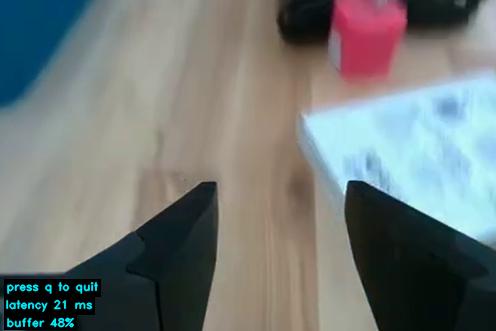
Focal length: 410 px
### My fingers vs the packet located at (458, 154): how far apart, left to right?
right: 3.4 inches

